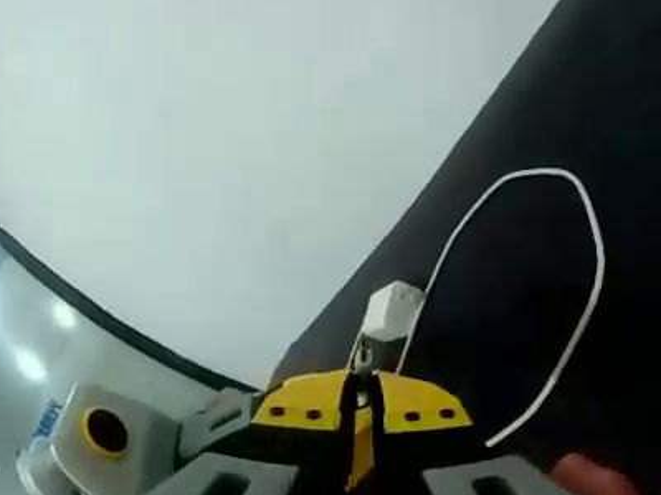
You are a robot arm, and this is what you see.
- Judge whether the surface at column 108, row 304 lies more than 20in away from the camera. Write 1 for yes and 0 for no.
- 1
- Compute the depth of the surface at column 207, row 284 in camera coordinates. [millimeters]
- 669mm or so.
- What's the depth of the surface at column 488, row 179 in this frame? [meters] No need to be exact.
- The camera is 0.27m from the surface at column 488, row 179.
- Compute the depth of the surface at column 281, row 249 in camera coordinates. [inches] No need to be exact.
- Estimated at 22in.
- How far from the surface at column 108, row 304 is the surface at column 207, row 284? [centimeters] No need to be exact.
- It comes to 48cm.
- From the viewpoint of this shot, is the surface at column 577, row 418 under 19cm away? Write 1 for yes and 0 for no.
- 1
